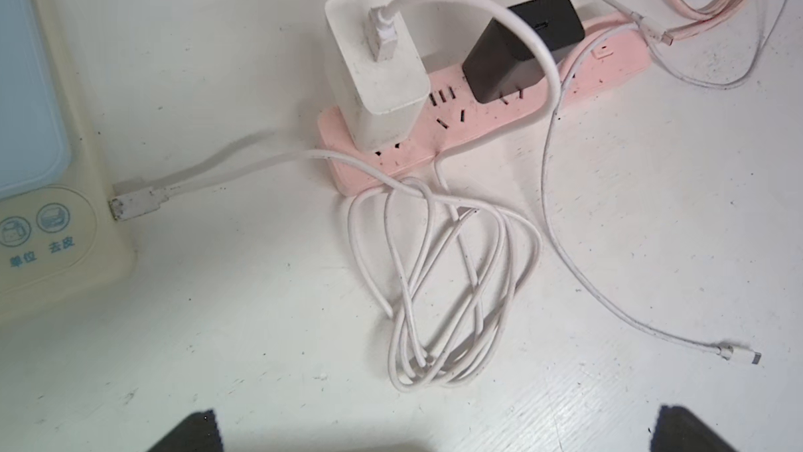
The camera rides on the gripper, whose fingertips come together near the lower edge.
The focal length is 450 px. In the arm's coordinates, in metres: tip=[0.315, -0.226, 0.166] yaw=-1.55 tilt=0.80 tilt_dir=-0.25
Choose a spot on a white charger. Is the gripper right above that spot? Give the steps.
White charger: pixel (373, 58)
Spot straight below the gripper: (364, 368)
Error right in the image ~ -0.010 m, ignoring height (the point only appears right of the landing spot because of the viewpoint)
Error up in the image ~ 0.123 m
Image right, in the arm's axes = (cos(yaw), sin(yaw)) = (cos(-1.55), sin(-1.55)) = (0.021, -1.000)
Image up, in the arm's axes = (-sin(yaw), cos(yaw)) = (1.000, 0.021)
Move = error right * image right + error up * image up = -0.010 * (0.021, -1.000) + 0.123 * (1.000, 0.021) = (0.123, 0.013) m
Goal = tip + move = (0.315, -0.226) + (0.123, 0.013) = (0.438, -0.213) m
Length of the move = sqrt(0.123**2 + 0.013**2) = 0.124 m
Lined up (within 0.02 m)? 0.124 >= 0.02, so no
